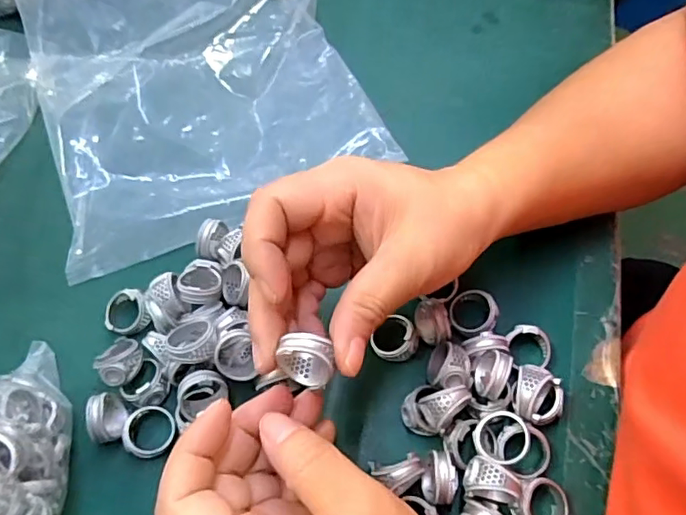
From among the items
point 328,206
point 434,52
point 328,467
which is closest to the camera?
point 328,467

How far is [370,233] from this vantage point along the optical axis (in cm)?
22.4

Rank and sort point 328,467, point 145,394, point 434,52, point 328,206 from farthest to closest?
1. point 434,52
2. point 145,394
3. point 328,206
4. point 328,467

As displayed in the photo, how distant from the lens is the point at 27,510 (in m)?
0.220

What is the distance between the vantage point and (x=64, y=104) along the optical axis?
0.348m

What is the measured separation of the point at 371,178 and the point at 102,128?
0.672 ft

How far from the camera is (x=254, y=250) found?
20.6 cm

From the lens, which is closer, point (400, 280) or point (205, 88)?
point (400, 280)

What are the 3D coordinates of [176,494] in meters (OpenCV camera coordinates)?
(-0.054, 0.078, 0.177)

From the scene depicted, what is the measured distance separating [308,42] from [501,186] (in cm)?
21.5

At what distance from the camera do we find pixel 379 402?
0.947 ft

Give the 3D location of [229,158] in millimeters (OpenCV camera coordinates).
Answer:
(-74, -65, 352)

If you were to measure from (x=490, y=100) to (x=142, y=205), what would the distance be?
243mm

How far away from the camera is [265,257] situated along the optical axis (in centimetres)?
20.7

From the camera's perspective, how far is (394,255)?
22.1 centimetres

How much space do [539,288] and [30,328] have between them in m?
0.295

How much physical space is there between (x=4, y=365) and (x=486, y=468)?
0.261 meters

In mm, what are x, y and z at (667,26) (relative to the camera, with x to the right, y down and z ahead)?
(182, -129, 304)

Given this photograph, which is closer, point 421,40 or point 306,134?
point 306,134

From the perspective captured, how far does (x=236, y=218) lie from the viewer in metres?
0.343

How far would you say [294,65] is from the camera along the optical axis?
395mm

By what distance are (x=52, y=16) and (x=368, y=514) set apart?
0.374 metres

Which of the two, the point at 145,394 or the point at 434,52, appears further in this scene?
the point at 434,52
